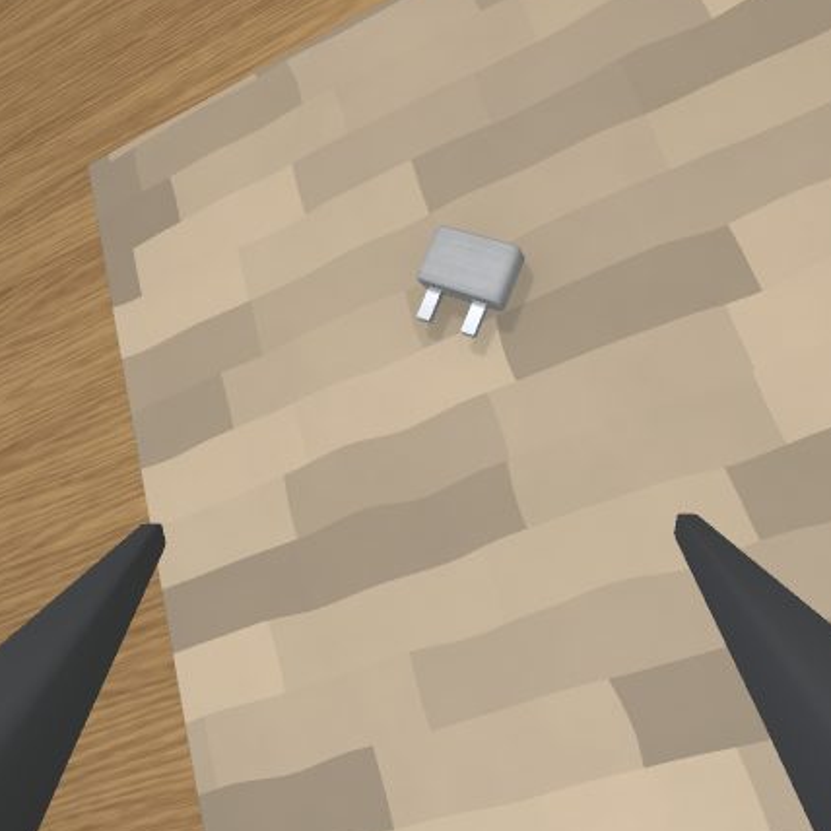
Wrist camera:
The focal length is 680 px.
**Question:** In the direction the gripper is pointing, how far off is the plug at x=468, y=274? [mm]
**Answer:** 178 millimetres.

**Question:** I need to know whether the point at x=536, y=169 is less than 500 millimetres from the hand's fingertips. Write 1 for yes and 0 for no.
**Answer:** 1

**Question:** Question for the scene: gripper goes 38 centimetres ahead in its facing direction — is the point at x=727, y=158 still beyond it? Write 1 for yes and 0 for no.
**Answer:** 0

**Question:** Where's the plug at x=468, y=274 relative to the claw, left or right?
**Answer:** Right.

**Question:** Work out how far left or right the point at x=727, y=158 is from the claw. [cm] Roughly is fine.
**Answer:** Right by 13 centimetres.

